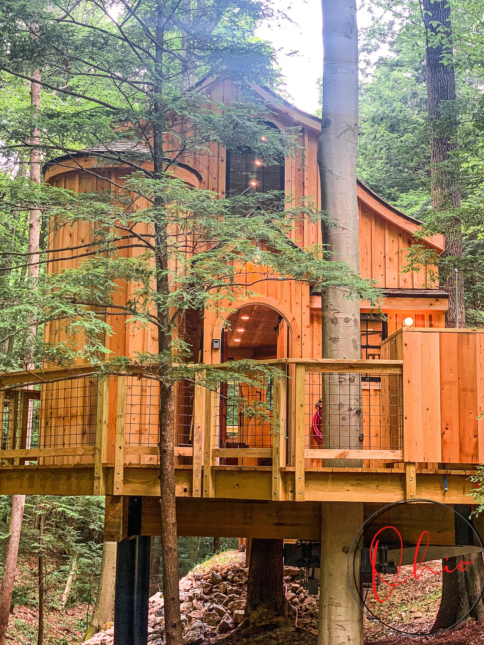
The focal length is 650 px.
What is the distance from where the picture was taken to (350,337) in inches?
297

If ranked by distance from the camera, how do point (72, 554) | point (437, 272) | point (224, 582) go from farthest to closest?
1. point (72, 554)
2. point (224, 582)
3. point (437, 272)

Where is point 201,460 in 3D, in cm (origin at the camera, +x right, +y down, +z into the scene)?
(-43, 146, 693)

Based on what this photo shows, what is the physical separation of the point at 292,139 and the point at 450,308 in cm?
400

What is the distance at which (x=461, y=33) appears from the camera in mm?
9374

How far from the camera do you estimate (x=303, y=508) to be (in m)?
7.49

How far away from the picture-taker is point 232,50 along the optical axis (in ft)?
24.9

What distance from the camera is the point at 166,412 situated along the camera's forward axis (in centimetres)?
689

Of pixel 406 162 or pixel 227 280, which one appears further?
pixel 406 162

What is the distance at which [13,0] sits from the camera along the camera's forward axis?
6.91 m

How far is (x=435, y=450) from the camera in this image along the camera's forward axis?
646 centimetres

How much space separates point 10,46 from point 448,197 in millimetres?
6458

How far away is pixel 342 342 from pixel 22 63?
4808 mm

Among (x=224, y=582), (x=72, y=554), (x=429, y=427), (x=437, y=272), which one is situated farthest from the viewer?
(x=72, y=554)

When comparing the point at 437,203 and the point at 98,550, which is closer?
the point at 437,203

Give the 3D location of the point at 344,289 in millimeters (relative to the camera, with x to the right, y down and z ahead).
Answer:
(1186, -378, 7589)

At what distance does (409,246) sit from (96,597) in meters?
14.0

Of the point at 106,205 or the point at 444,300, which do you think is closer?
the point at 106,205

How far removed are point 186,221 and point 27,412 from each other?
4091 millimetres

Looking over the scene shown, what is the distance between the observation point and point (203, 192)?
6.74 meters

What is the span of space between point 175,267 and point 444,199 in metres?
5.04

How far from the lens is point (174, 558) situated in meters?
6.64

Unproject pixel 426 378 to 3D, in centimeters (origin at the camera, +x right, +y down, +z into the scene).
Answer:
(185, 56, 659)
